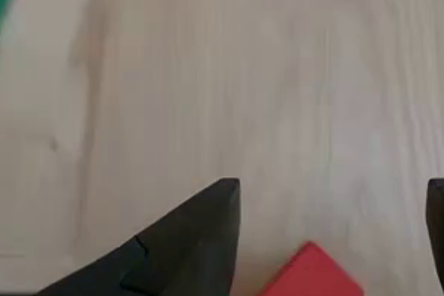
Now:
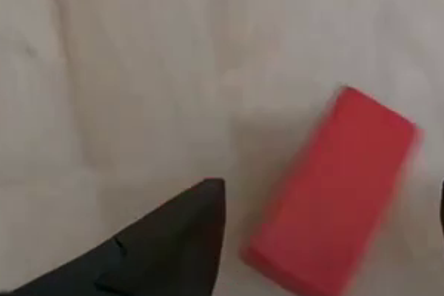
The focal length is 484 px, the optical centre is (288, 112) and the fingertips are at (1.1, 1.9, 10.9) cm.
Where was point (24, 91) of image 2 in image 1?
[39, 177]
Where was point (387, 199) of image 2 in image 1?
out of view
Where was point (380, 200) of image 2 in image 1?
out of view
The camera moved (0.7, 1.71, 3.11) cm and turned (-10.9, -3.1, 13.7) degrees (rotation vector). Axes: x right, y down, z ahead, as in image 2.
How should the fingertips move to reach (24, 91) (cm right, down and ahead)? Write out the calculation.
Match in image 1: (39, 177)
Lens distortion: small
Corrected for the turn = (39, 177) rotated by (10.9, 3.1, -13.7) degrees = (86, 137)
Disparity in x = 86 - 24 = 62 px
Pixels from centre = 86 - 288 = -202 px
Depth = (focal length × move right - pixels from centre × move ahead) / disparity = (484 × 0.7 - (-202) × 3.11) / 62 = (338.8 - (-628.22)) / 62 = 967.02 / 62 = 15.6 cm
Right of the camera = (x - centre x) × depth / focal length = (24 - 288) × 15.6 / 484 = -8.5 cm
Down from the camera = (y - centre y) × depth / focal length = (91 - 112) × 15.6 / 484 = -0.7 cm
Offset = (right, down, depth) - fingertips = (-8.5, -0.7, 15.6) - (1.1, 1.9, 10.9) = (-9.6, -2.6, 4.7) cm
Would closing now pinch that exact spot? no
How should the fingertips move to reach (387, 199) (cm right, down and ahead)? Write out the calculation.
Match in image 1: out of view, so can't triangulate
Depth ≈ 13.7 cm
Right of the camera = (x - centre x) × depth / focal length = (387 - 288) × 13.7 / 484 = 2.8 cm
Down from the camera = (y - centre y) × depth / focal length = (199 - 112) × 13.7 / 484 = 2.5 cm
Offset = (right, down, depth) - fingertips = (2.8, 2.5, 13.7) - (1.1, 1.9, 10.9) = (1.7, 0.6, 2.8) cm
Would closing now pinch that exact spot? no
